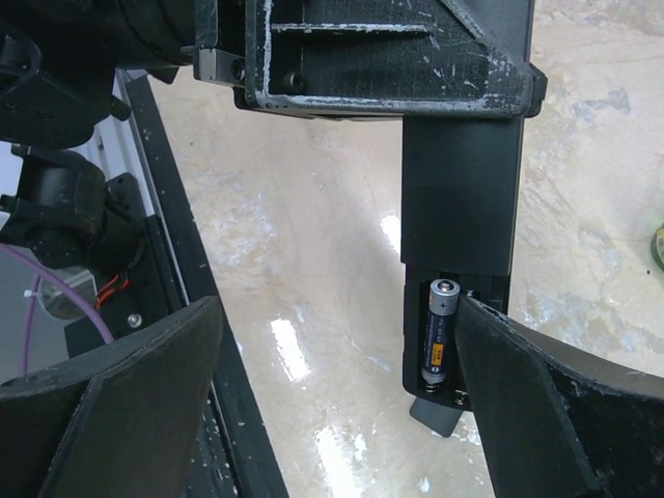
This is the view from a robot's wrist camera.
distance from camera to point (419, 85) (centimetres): 12.1
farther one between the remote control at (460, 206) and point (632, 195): point (632, 195)
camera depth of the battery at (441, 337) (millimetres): 143
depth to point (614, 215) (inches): 14.6
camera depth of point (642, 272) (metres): 0.349
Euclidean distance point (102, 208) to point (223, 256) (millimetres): 122
